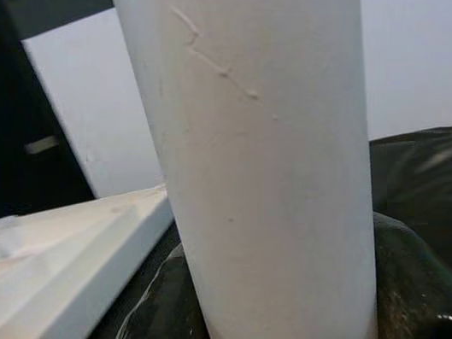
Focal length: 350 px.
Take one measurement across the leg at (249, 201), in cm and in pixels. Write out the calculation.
True size ≈ 3.6 cm
Endpoints: (171, 206), (371, 194)
Size in pixels = √((371 − 171)² + (206 − 194)²) = 200 px
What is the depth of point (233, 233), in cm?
5.7
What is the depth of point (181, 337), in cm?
5.8
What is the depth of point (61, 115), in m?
0.707
